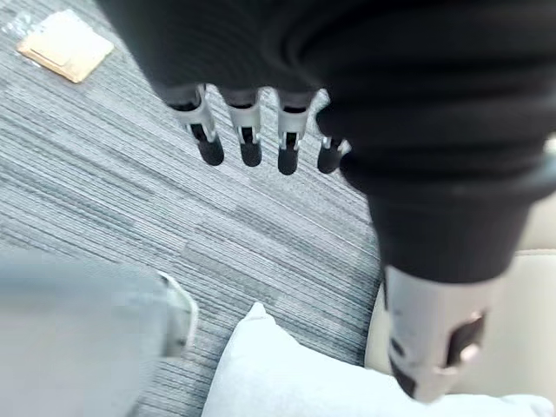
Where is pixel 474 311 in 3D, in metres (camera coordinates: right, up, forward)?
(0.047, -0.024, 0.065)

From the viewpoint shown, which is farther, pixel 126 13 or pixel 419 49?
pixel 126 13

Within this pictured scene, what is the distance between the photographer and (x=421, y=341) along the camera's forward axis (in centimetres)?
6.8

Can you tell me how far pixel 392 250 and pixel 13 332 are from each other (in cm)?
20.9

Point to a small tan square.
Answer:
(65, 45)

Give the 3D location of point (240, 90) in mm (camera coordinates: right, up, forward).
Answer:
(-14, 40, 83)

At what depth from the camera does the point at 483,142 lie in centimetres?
4.5

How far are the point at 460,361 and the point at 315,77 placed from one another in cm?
8.5

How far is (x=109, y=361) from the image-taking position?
172 millimetres

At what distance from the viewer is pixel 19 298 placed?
0.158m

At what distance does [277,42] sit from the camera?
2.21 inches

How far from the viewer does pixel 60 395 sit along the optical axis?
0.386 ft

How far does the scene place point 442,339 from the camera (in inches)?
2.64

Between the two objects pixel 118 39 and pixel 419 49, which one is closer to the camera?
pixel 419 49

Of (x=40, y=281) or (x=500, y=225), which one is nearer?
(x=500, y=225)

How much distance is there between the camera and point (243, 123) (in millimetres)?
145

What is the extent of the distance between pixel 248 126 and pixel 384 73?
0.114 meters

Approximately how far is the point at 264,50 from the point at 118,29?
0.134 ft
